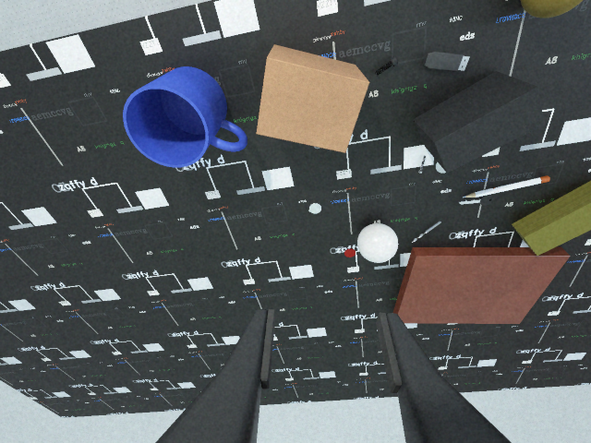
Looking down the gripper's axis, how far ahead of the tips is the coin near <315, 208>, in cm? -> 31.0cm
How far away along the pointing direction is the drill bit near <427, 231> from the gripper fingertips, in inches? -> 12.2in
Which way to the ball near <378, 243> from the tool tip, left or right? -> right
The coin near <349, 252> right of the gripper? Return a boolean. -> true
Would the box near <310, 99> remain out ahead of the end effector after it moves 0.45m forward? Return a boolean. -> false
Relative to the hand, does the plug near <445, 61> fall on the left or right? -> right
